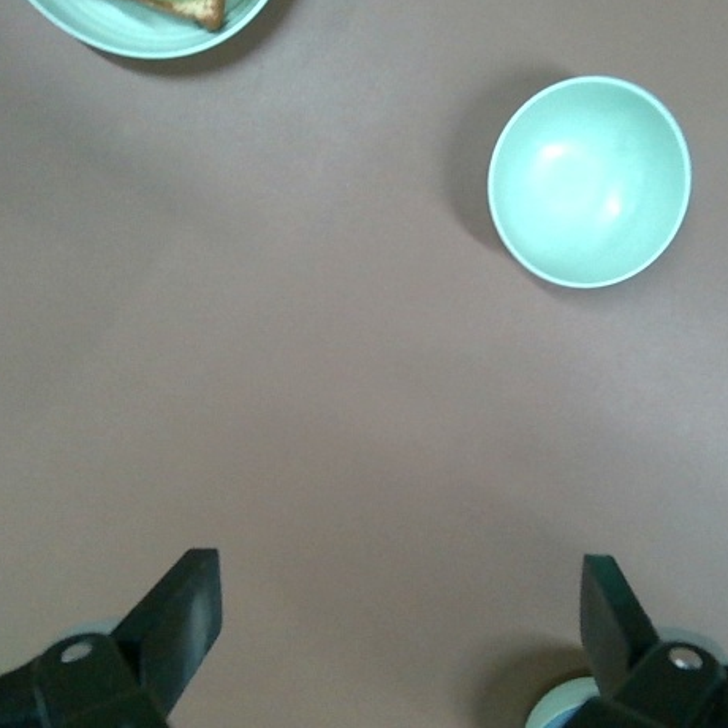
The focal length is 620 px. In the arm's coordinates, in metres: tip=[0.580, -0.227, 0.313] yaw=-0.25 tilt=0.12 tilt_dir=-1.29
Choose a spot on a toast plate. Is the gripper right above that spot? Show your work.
Toast plate: pixel (124, 27)
Where the gripper would land: (402, 358)
Gap right in the image ≈ -0.182 m
Gap up in the image ≈ 0.237 m
Image right, in the arm's axes = (cos(yaw), sin(yaw)) = (cos(-0.25), sin(-0.25)) = (0.969, -0.247)
Image up, in the arm's axes = (-sin(yaw), cos(yaw)) = (0.247, 0.969)
Move = gap right * image right + gap up * image up = -0.182 * (0.969, -0.247) + 0.237 * (0.247, 0.969) = (-0.118, 0.275) m
Target = tip + move = (0.580, -0.227) + (-0.118, 0.275) = (0.462, 0.048) m
Length of the move = sqrt((-0.118)^2 + 0.275^2) = 0.299 m
Lined up (within 0.02 m)? 0.299 >= 0.02, so no
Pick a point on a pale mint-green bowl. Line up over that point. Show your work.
Pale mint-green bowl: pixel (591, 165)
Where the gripper would land: (402, 358)
Gap right in the image ≈ 0.139 m
Gap up in the image ≈ 0.142 m
Image right, in the arm's axes = (cos(yaw), sin(yaw)) = (cos(-0.25), sin(-0.25)) = (0.969, -0.247)
Image up, in the arm's axes = (-sin(yaw), cos(yaw)) = (0.247, 0.969)
Move = gap right * image right + gap up * image up = 0.139 * (0.969, -0.247) + 0.142 * (0.247, 0.969) = (0.170, 0.103) m
Target = tip + move = (0.580, -0.227) + (0.170, 0.103) = (0.750, -0.124) m
Length of the move = sqrt(0.170^2 + 0.103^2) = 0.199 m
Lined up before moving (within 0.02 m)? 0.199 >= 0.02, so no
